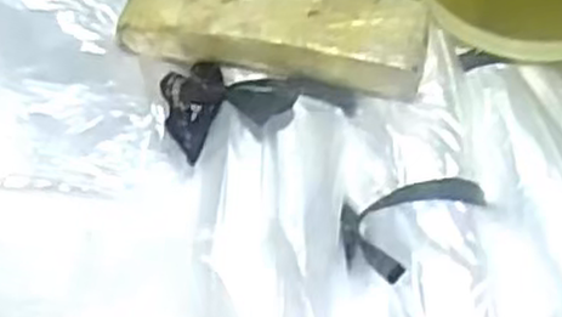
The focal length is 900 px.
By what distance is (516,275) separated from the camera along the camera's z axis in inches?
17.48

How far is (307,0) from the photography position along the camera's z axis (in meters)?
0.509

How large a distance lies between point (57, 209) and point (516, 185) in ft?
0.790

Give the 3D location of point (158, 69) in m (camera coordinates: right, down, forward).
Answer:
(-0.067, -0.048, 0.492)

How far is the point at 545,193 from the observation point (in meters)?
0.481

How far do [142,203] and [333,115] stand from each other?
117mm

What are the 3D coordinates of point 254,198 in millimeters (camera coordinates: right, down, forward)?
(-13, 20, 445)

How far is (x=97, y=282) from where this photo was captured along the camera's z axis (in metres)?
0.431

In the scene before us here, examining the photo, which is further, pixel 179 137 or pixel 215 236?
pixel 179 137

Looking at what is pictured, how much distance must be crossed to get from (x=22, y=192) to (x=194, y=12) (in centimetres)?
13.8

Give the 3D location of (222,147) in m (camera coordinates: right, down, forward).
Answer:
(-0.030, -0.006, 0.470)

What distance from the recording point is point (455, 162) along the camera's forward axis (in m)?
0.471

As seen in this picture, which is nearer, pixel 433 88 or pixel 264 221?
pixel 264 221

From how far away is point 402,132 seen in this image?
0.484 metres

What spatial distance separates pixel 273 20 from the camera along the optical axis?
49.9 cm

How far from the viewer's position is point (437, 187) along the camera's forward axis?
466 mm

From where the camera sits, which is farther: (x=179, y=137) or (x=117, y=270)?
(x=179, y=137)

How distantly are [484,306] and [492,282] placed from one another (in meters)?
0.015

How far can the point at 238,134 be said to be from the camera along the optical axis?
0.475m

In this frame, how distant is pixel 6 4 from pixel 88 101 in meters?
0.082

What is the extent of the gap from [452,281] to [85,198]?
188mm
